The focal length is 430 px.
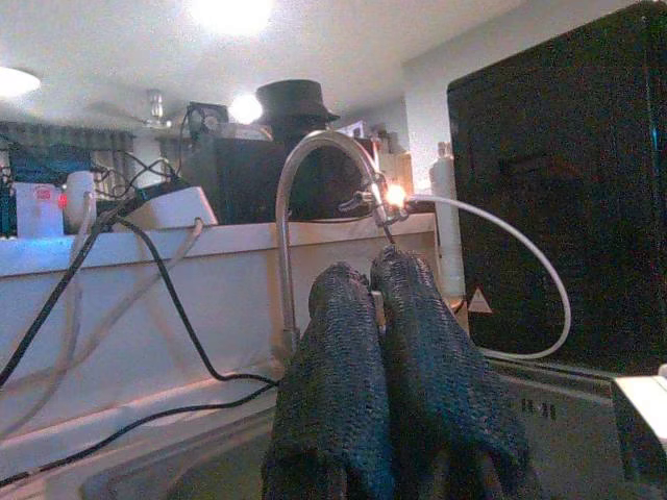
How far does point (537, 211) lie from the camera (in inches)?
23.34

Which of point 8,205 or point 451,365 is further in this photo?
point 8,205

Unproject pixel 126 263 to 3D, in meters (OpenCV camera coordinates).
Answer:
(-0.235, 0.010, 0.473)

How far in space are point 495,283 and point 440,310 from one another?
61.9 centimetres

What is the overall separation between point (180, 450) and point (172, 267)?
204 mm

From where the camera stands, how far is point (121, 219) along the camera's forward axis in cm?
46.6

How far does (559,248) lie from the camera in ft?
1.89

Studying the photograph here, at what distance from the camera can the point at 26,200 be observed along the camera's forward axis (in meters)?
0.46

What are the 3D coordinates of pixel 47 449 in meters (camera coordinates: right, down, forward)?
(-0.290, 0.196, 0.424)

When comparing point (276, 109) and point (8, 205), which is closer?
point (8, 205)

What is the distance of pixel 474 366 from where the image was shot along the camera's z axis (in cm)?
6.4

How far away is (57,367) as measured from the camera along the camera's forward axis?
437 mm

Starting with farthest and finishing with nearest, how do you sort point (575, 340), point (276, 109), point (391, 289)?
1. point (276, 109)
2. point (575, 340)
3. point (391, 289)

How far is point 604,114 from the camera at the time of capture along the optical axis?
52.1 cm

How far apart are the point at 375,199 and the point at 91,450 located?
400mm

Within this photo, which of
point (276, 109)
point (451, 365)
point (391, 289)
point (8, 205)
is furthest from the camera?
point (276, 109)

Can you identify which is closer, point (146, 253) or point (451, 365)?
point (451, 365)

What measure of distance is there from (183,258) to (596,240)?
0.53m

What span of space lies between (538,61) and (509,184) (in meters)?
0.17

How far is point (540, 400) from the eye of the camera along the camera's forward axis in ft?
1.79

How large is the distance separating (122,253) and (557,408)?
555 mm

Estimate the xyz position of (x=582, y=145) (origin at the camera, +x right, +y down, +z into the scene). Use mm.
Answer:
(320, -142, 544)

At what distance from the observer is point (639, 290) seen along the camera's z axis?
0.52 metres
